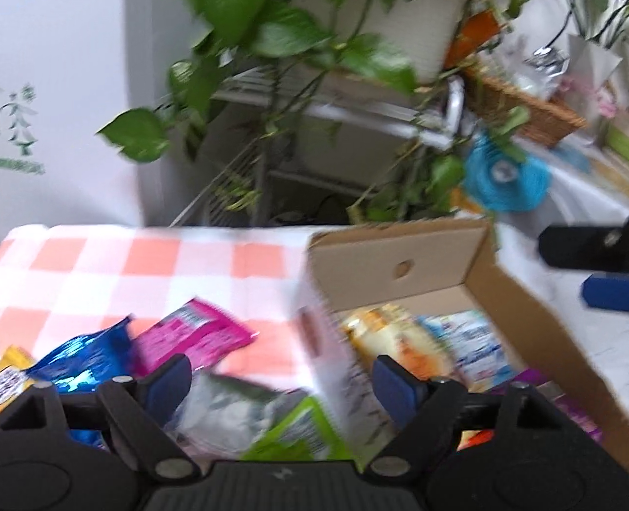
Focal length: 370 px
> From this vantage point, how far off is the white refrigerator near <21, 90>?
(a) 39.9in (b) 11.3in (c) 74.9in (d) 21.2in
(b) 11.3in
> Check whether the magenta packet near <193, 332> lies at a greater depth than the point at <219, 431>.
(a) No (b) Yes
(b) Yes
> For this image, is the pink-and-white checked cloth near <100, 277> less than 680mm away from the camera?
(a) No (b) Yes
(b) Yes
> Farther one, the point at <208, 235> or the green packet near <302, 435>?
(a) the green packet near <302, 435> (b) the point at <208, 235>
(b) the point at <208, 235>
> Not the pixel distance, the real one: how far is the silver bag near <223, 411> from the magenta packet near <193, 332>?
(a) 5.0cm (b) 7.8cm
(b) 7.8cm
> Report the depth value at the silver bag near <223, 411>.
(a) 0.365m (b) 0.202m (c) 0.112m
(b) 0.202m
